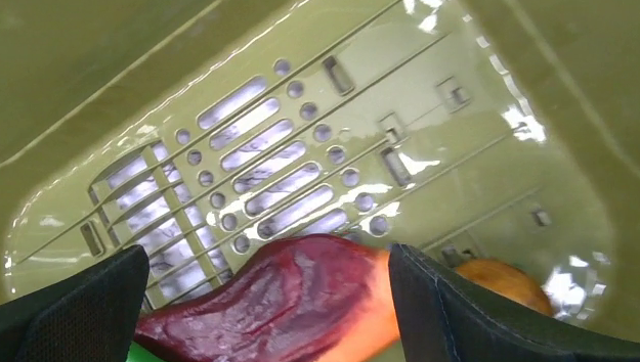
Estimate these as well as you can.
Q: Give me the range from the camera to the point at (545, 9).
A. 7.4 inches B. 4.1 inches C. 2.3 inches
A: A
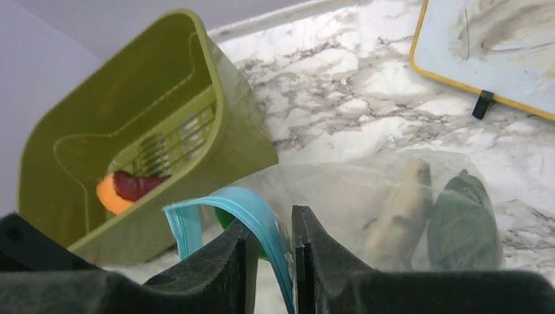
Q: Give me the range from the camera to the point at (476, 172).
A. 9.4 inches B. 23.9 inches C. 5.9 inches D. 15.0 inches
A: D
